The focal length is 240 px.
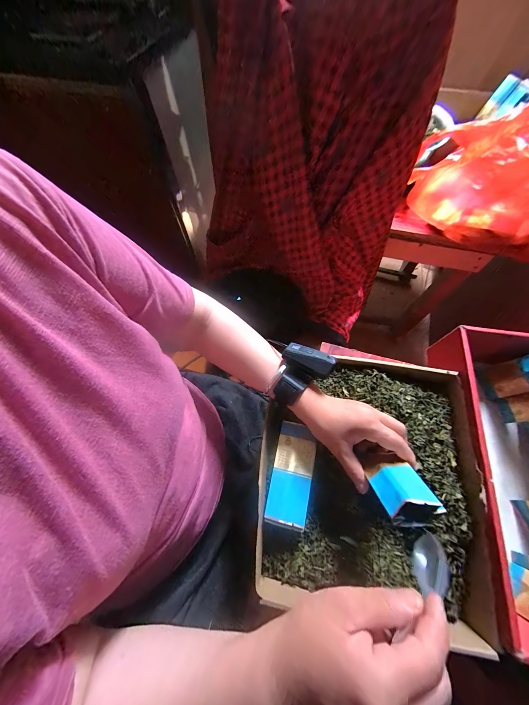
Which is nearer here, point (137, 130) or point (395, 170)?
point (395, 170)

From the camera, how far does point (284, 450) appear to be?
353 mm

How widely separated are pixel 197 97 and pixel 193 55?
0.13 metres

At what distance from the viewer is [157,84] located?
1.04 meters

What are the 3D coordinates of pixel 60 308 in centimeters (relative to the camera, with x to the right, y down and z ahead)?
(-15.5, -3.3, 18.3)

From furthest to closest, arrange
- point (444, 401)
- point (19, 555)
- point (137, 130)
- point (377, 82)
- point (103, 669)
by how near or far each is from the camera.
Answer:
point (137, 130), point (377, 82), point (444, 401), point (103, 669), point (19, 555)

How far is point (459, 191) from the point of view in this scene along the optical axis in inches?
24.47

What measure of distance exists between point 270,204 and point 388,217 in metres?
0.30

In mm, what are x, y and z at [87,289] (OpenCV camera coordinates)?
(-143, -51, 194)

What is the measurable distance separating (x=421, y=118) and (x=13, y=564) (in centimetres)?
75.3

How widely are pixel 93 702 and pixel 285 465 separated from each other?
258 millimetres

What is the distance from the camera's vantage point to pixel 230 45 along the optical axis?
411mm

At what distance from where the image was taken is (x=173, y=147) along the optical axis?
48.38 inches

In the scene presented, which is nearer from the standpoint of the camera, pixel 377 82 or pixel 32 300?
pixel 32 300

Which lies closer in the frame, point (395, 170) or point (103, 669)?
point (103, 669)

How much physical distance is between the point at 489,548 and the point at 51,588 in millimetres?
448

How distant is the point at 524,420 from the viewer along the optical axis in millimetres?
396

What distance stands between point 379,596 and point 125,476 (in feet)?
0.77

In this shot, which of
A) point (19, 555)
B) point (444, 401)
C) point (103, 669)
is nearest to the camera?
point (19, 555)

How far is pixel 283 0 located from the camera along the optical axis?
36.7 centimetres

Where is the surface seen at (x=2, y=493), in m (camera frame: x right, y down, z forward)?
(-0.166, 0.090, 0.153)

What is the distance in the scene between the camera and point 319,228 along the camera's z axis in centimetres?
54.5

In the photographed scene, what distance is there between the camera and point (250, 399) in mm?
516
